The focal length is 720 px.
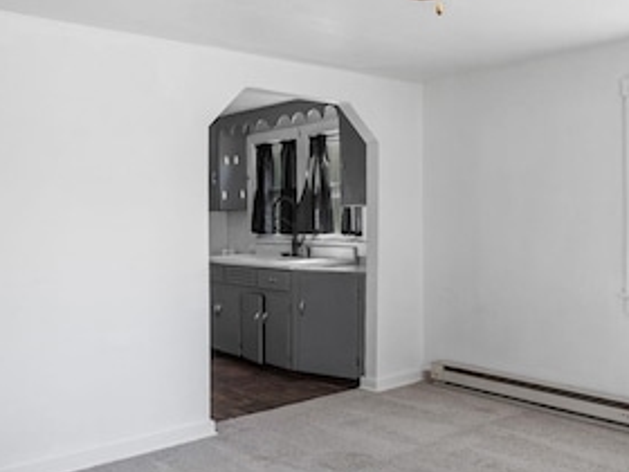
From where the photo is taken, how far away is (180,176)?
4292mm

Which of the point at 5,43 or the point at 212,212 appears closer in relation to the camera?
the point at 5,43

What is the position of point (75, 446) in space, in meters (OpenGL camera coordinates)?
(-1.20, -1.08, -3.92)

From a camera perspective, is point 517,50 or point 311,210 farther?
point 311,210

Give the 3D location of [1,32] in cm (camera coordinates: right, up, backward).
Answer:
(-147, 98, -368)

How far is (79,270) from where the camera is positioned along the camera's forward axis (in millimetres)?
3945

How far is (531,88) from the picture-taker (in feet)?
15.1

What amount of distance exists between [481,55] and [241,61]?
1492 millimetres

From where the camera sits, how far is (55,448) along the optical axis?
386 centimetres

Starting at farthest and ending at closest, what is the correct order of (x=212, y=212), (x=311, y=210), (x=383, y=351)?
(x=212, y=212) → (x=311, y=210) → (x=383, y=351)

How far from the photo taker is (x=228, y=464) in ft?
12.5

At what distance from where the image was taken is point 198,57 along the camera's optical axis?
14.2ft

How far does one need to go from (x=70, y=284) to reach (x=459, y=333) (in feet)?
8.78

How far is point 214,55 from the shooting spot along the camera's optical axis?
173 inches

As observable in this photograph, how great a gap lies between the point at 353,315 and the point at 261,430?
135cm

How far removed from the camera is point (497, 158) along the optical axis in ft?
15.9

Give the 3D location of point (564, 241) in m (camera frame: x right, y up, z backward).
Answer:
(1.61, -0.04, -4.42)

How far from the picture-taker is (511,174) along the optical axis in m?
4.76

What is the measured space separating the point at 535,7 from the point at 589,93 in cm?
111

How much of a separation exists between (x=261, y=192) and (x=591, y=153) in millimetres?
3841

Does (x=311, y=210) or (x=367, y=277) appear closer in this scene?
(x=367, y=277)

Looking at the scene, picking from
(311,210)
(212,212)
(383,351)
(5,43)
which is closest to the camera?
(5,43)

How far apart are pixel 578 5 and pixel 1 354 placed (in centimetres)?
324
